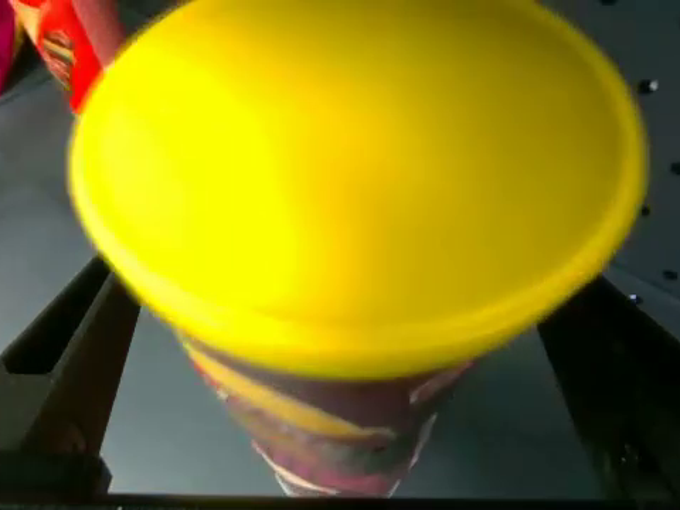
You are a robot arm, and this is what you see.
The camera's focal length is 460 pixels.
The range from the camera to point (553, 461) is 23 centimeters.
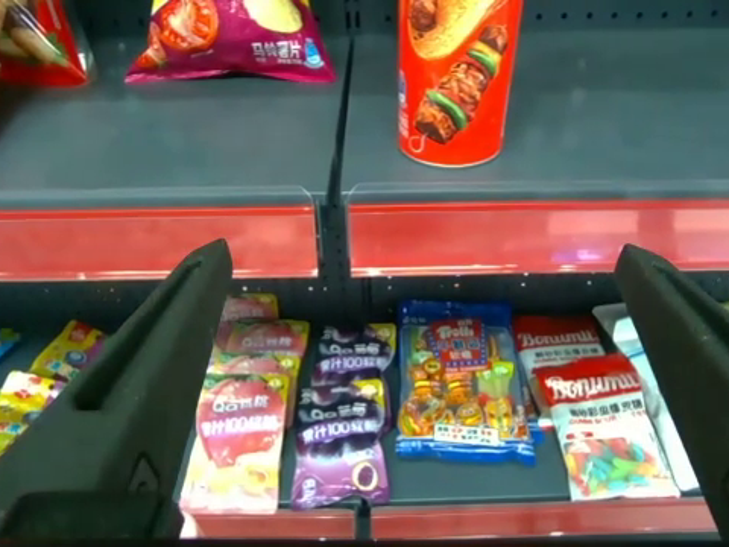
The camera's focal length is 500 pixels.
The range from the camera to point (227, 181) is 28 centimeters.
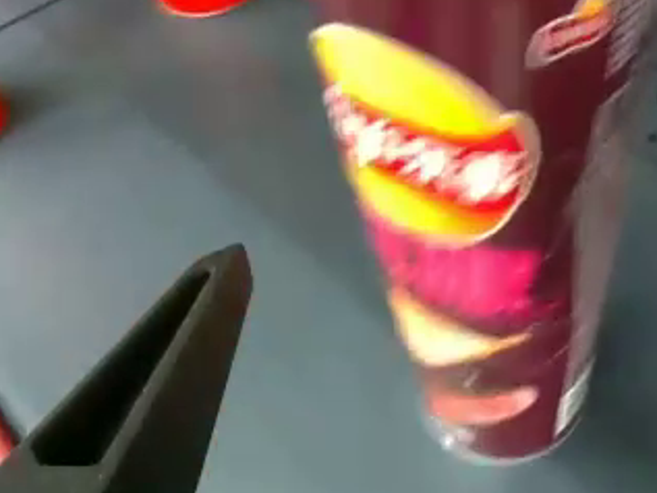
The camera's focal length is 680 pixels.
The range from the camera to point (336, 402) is 27 centimeters.
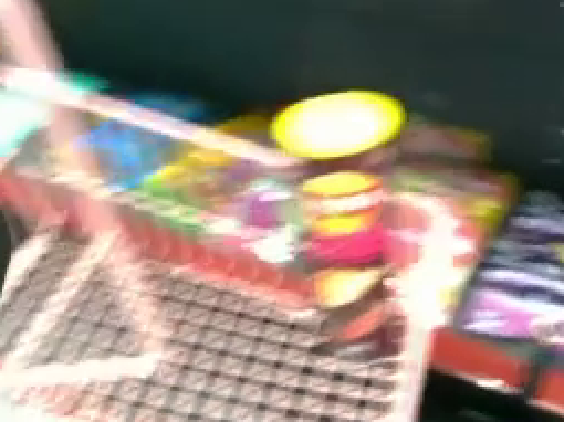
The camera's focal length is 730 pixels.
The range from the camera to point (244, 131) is 99 centimeters.
